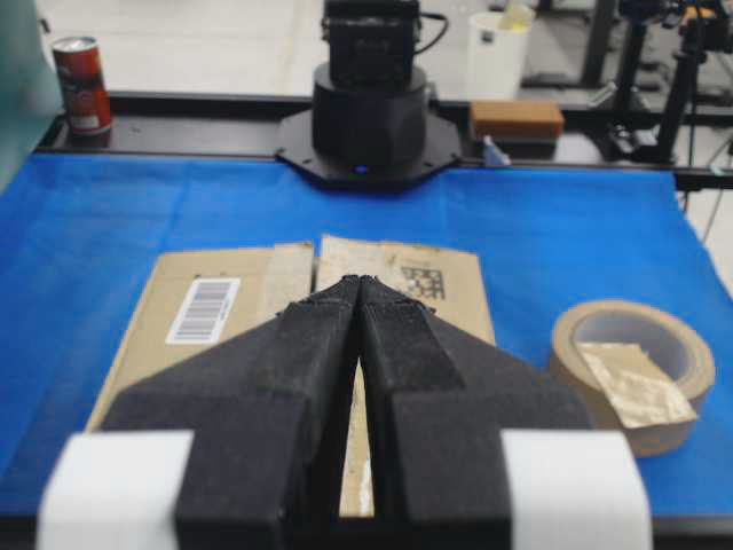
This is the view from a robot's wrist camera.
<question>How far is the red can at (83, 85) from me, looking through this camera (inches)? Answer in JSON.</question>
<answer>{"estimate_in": 33.6}</answer>
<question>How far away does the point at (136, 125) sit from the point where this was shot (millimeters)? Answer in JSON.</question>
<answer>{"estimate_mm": 911}</answer>
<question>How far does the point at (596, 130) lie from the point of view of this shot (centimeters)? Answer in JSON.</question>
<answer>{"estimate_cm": 91.9}</answer>
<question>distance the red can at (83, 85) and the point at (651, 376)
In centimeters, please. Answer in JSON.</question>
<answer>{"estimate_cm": 69.7}</answer>
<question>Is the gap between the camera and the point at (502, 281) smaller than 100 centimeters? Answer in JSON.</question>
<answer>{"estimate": true}</answer>
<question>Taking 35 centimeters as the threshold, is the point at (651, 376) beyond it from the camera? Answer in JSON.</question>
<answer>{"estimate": true}</answer>
